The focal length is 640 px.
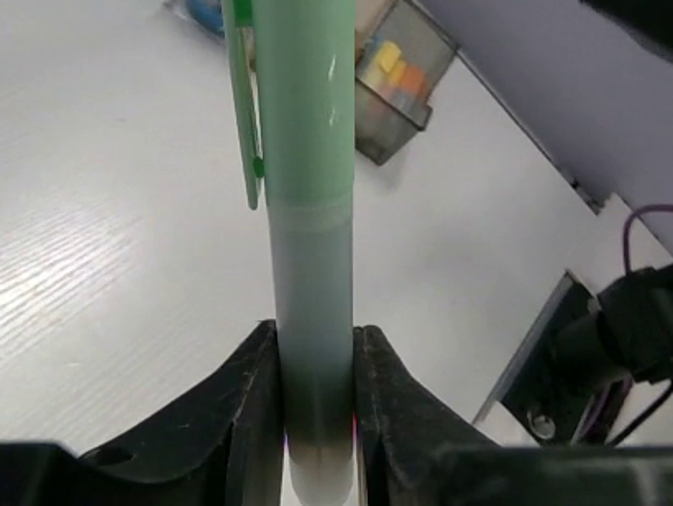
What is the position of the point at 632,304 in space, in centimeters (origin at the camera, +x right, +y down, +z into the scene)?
(23.2, 4.1, 49.6)

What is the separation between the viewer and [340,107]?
90 millimetres

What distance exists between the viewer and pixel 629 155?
2.495 ft

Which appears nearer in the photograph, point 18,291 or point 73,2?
point 18,291

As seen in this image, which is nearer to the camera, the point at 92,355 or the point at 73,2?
the point at 92,355

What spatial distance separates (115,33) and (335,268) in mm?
462

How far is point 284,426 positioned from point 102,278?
34.3 cm

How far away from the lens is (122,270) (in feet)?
1.348

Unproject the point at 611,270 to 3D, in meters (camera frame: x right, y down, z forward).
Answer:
(0.308, 0.019, 0.712)

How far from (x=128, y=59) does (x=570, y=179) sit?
1.765 ft

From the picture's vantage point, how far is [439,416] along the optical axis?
0.088 metres

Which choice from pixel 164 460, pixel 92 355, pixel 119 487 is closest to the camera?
pixel 119 487

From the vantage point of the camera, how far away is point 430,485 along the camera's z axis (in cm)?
3.3

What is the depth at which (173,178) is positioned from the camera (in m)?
0.465

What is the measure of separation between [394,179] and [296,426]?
503 millimetres

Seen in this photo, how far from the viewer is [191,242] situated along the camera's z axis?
1.468 feet

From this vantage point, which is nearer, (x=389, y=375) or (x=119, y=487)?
(x=119, y=487)

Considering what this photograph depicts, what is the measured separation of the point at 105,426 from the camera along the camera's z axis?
1.184ft

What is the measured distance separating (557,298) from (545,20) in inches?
13.03

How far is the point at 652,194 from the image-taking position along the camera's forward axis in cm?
76.6

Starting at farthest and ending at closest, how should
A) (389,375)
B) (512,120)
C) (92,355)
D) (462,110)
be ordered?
(512,120) → (462,110) → (92,355) → (389,375)

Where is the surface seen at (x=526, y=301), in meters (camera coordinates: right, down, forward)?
(0.182, 0.047, 0.612)

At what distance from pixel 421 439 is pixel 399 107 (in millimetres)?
487
